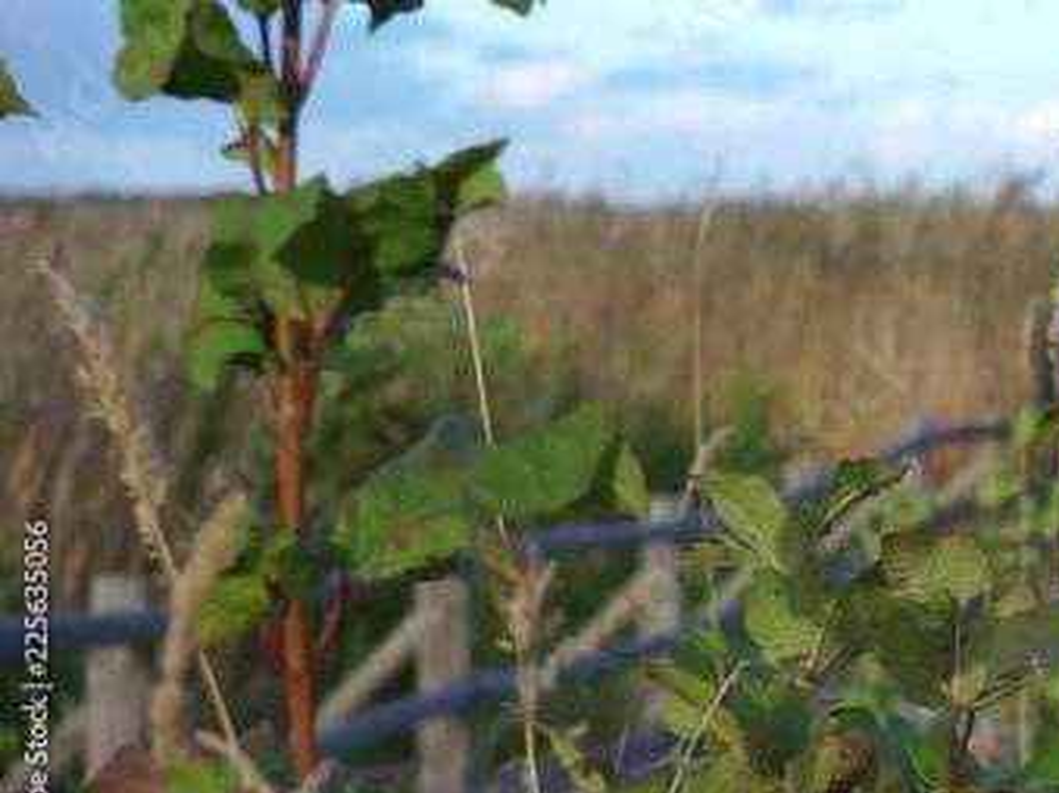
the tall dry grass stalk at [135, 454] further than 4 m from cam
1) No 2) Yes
1

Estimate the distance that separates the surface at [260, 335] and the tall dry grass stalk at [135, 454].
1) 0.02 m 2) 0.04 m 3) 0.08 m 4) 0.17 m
3

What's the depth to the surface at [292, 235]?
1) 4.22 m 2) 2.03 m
2

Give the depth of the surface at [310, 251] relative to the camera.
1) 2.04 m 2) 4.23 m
1

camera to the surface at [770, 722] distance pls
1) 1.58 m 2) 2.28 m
2

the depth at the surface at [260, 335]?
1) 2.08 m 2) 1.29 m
1

